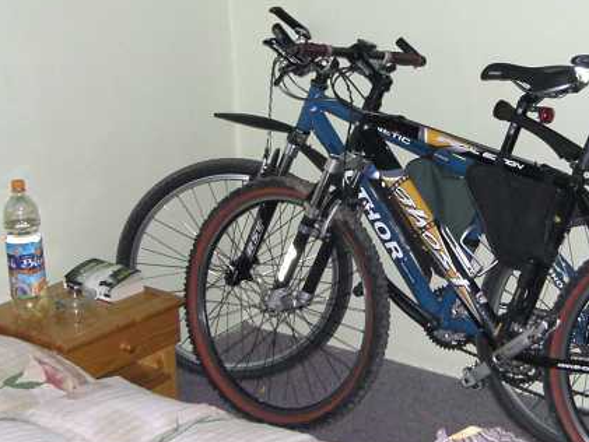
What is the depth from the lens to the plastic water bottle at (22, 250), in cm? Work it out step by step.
Edge pixels: (16, 178), (30, 307)
True size parallel to the image plane ≈ 30.7 cm
Size in pixels = √((30 − 16)² + (307 − 178)²) = 130 px
Focal length ≈ 1230 px
Depth = focal length × true size / size in pixels = 1230 × 30.7 / 130 = 290.5 cm
